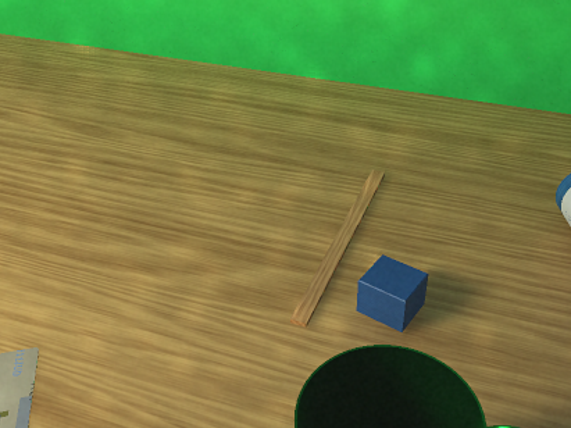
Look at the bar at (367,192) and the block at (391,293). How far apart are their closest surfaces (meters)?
Approx. 0.032 meters.
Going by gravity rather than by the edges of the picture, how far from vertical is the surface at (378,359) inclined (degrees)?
Approx. 1 degree.
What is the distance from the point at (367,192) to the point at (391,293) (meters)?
Approx. 0.182 meters.
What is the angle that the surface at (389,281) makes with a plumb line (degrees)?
Approx. 90 degrees.
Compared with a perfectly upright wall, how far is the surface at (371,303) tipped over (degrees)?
Approx. 0 degrees.
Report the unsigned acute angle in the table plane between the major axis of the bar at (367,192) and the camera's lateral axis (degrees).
Approx. 67 degrees.
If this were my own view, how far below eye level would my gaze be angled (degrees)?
Approx. 37 degrees.
